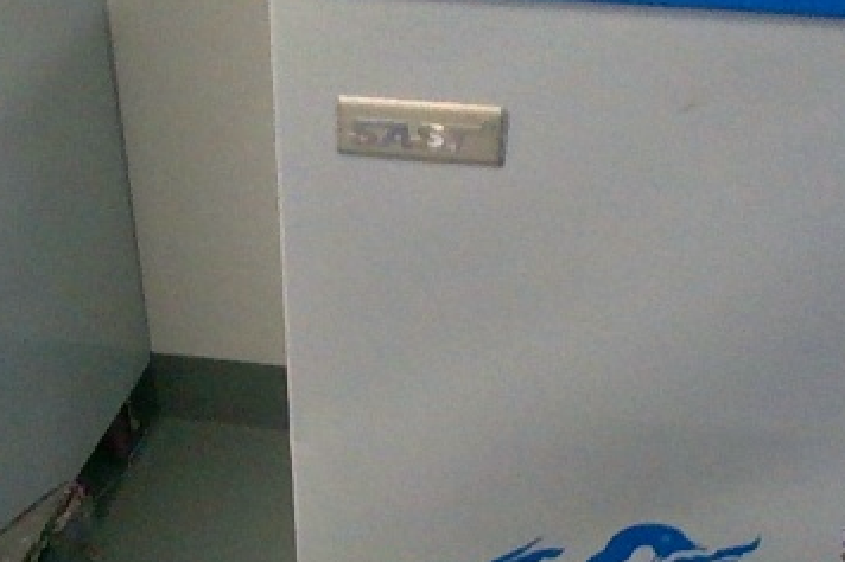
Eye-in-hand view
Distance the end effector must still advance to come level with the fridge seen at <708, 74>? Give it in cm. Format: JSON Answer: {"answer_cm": 27.7}
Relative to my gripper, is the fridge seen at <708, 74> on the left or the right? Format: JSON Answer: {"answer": "right"}
